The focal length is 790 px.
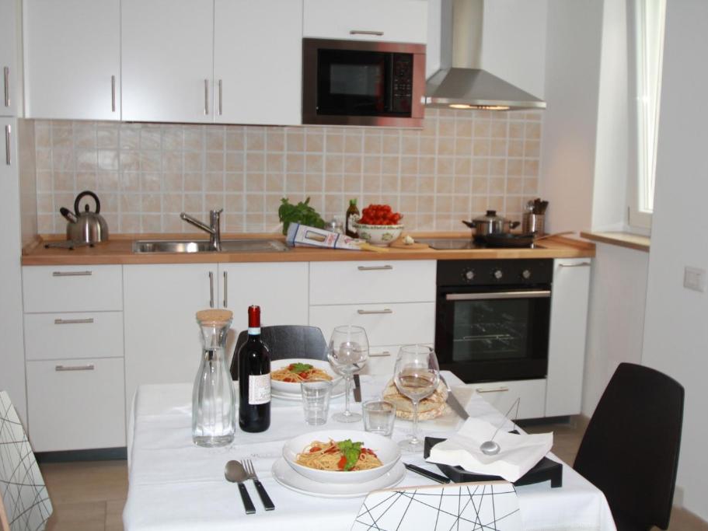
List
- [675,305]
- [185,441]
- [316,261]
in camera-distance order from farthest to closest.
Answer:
[316,261] > [675,305] > [185,441]

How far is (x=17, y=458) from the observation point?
1.75m

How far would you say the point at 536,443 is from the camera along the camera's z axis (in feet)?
5.39

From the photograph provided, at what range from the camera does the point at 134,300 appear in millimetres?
3399

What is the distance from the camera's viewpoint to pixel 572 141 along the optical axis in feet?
13.3

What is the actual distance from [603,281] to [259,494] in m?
2.69

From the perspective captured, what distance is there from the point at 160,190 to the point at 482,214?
5.64ft

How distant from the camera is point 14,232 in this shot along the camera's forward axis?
325 centimetres

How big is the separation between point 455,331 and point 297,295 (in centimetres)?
78

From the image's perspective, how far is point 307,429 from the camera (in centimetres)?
186

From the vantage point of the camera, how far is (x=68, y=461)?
3.52 m

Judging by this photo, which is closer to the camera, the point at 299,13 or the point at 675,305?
the point at 675,305

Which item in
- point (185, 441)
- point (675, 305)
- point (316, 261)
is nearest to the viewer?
point (185, 441)

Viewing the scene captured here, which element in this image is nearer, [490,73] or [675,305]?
[675,305]

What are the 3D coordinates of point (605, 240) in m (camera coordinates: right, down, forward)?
(1.18, -0.12, 3.68)

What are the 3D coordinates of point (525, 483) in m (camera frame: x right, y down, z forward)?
(0.33, 0.42, 1.52)

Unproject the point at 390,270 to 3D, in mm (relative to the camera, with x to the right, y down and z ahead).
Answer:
(168, 21, 3634)

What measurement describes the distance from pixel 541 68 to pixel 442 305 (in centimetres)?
151

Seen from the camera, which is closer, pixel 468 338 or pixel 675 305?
pixel 675 305

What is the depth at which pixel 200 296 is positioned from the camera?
136 inches

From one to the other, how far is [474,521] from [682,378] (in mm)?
1977

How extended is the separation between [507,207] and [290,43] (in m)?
1.54

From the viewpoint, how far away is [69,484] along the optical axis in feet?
10.8
